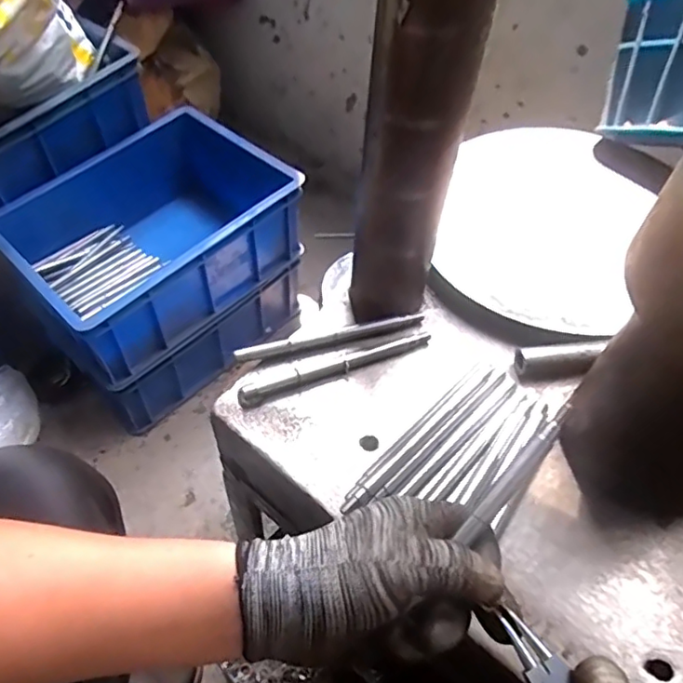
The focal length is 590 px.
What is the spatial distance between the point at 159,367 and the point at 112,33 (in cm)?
51.5

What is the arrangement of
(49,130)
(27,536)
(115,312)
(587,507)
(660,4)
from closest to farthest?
(27,536)
(587,507)
(660,4)
(115,312)
(49,130)

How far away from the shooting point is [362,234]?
48.0 cm

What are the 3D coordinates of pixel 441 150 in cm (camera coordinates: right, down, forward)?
(6.2, -12.2, 41.2)

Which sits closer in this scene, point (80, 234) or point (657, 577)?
point (657, 577)

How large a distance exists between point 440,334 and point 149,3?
2.824 ft

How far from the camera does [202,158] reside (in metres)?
1.000

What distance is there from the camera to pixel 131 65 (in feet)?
2.909

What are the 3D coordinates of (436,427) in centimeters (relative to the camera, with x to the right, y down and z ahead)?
(6.8, 6.6, 44.5)

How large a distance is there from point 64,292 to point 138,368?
17.7 cm

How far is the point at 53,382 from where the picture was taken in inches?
36.98

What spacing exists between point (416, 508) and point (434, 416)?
12.7 cm

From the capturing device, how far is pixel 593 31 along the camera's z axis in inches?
35.53

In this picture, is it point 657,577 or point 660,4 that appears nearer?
point 657,577

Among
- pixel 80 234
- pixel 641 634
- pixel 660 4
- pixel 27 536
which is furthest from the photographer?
pixel 80 234

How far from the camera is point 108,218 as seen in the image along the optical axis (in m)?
0.955

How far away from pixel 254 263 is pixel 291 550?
0.660 meters

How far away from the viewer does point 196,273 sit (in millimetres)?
817

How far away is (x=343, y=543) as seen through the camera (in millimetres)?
300

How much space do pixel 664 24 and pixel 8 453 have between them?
25.38 inches

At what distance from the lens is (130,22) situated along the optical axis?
1.014 m

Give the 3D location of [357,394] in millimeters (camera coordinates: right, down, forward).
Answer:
(11, 45, 482)

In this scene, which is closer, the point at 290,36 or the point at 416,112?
the point at 416,112
